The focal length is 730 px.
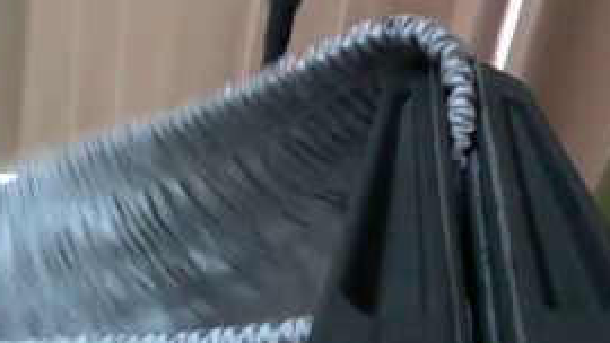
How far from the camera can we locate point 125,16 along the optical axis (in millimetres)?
1301

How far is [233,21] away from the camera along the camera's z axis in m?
1.092

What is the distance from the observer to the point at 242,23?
1.018 meters

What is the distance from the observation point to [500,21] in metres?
0.707

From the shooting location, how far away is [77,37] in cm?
144.7

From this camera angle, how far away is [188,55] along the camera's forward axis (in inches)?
46.80

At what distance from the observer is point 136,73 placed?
1314mm

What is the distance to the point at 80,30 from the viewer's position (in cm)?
143.6

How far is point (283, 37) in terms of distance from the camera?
0.739 metres
